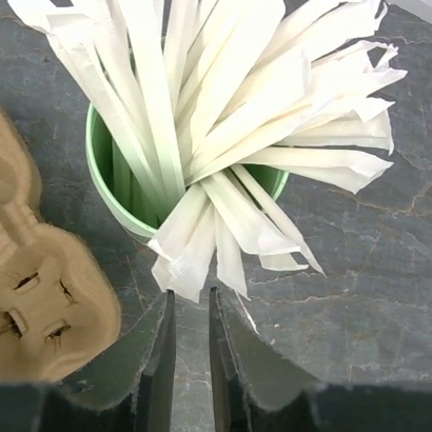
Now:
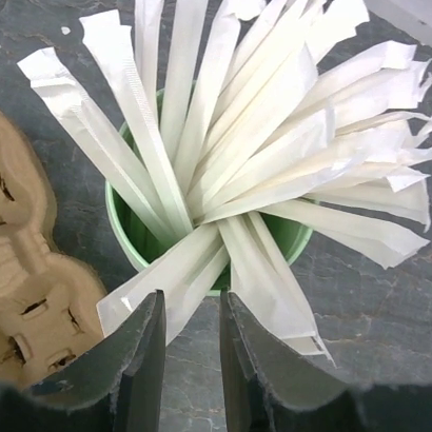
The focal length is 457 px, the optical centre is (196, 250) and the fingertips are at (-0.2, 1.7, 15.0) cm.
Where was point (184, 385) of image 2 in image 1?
[180, 350]
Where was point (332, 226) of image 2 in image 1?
[305, 163]
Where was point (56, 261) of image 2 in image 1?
[44, 231]
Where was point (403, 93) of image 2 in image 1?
[361, 23]
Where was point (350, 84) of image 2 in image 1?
[314, 22]
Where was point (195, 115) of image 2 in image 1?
[169, 73]
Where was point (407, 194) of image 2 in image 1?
[372, 124]
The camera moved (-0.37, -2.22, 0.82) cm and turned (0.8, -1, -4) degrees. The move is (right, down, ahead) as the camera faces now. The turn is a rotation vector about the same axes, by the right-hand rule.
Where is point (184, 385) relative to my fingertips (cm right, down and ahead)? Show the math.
In image 1: (180, 350)
Lens distortion: small
Corrected for the turn = (180, 350) rotated by (-0.8, 1, 4) degrees = (181, 356)
Parallax in y = 356 - 385 = -29 px
Pixels from centre = 356 - 250 = 106 px
Depth = (focal length * move down - pixels from centre * move ahead) / parallax = (457 * (-2.22) - 106 * 0.82) / (-29) = (-1014.54 - 86.92) / (-29) = -1101.46 / (-29) = 38.0 cm
Right of the camera = (x - centre x) * depth / focal length = (184 - 196) * 38.0 / 457 = -1.0 cm
Down from the camera = (y - centre y) * depth / focal length = (385 - 250) * 38.0 / 457 = 11.2 cm
Offset = (right, down, depth) - fingertips = (-1.0, 11.2, 38.0) - (-0.2, 1.7, 15.0) = (-0.8, 9.5, 23.0) cm
Between the fingers? no
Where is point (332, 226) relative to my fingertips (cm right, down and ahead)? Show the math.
In image 1: (305, 163)
Lens distortion: small
Corrected for the turn = (305, 163) rotated by (-0.8, 1, 4) degrees = (319, 177)
Parallax in y = 177 - 226 = -49 px
Pixels from centre = 177 - 250 = -73 px
Depth = (focal length * move down - pixels from centre * move ahead) / parallax = (457 * (-2.22) - (-73) * 0.82) / (-49) = (-1014.54 - (-59.86)) / (-49) = -954.68 / (-49) = 19.5 cm
Right of the camera = (x - centre x) * depth / focal length = (332 - 196) * 19.5 / 457 = 5.8 cm
Down from the camera = (y - centre y) * depth / focal length = (226 - 250) * 19.5 / 457 = -1.0 cm
Offset = (right, down, depth) - fingertips = (5.8, -1.0, 19.5) - (-0.2, 1.7, 15.0) = (6.0, -2.7, 4.5) cm
Between the fingers? no
